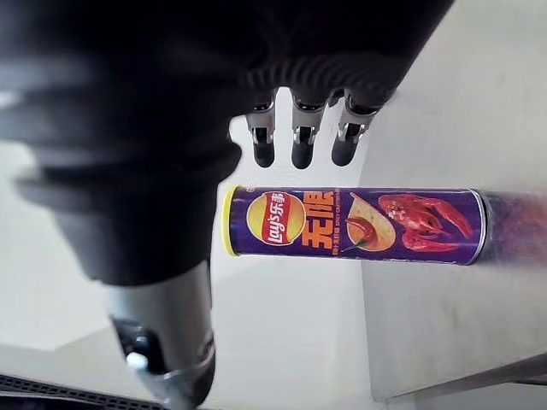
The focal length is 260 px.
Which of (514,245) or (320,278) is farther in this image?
(320,278)

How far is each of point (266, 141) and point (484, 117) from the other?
8.65 inches

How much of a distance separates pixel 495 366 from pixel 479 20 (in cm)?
32.5

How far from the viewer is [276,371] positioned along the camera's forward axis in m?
0.573

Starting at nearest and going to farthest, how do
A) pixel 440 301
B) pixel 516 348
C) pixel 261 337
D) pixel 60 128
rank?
pixel 60 128 < pixel 516 348 < pixel 440 301 < pixel 261 337

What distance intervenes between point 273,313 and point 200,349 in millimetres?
580

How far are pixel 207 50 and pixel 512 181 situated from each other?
0.252m

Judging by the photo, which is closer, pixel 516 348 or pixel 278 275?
pixel 516 348

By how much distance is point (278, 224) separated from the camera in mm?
189

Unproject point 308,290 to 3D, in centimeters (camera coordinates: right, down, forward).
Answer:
(10.2, 18.8, 63.6)

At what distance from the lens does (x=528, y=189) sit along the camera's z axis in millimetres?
184

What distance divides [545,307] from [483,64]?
0.226 m

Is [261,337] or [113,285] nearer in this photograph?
[113,285]

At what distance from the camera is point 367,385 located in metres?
0.551

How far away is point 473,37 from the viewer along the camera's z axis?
0.267 m

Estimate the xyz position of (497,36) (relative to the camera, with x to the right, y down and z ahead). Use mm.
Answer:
(209, -161, 228)

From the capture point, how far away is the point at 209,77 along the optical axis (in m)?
0.048

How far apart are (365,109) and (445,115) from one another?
0.859ft

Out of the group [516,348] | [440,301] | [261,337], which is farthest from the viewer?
[261,337]

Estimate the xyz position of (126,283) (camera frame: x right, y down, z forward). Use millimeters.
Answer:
(-33, 16, 62)

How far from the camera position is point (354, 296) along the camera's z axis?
0.624m

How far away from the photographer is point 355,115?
13.4 centimetres

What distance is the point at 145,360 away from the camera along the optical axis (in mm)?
72
